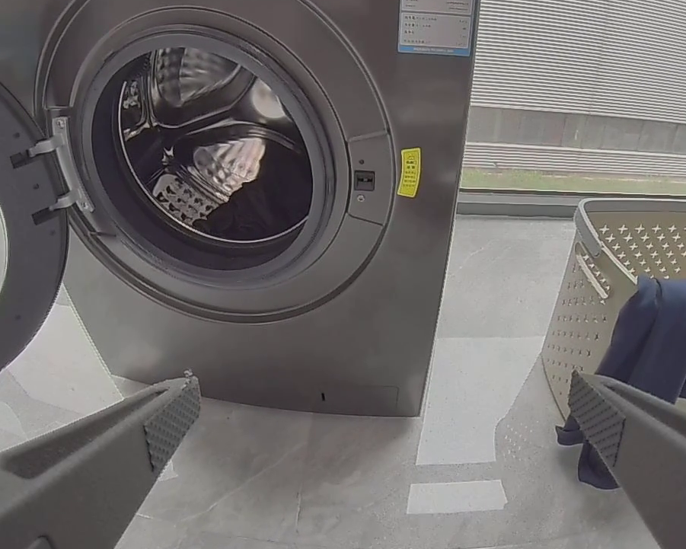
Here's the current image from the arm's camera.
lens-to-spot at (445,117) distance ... 13.6 inches
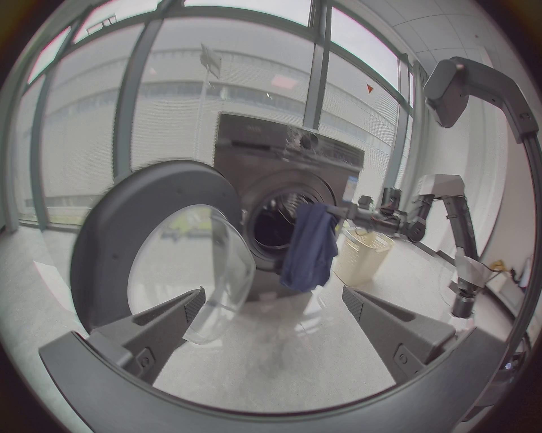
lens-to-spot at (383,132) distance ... 55.1 inches
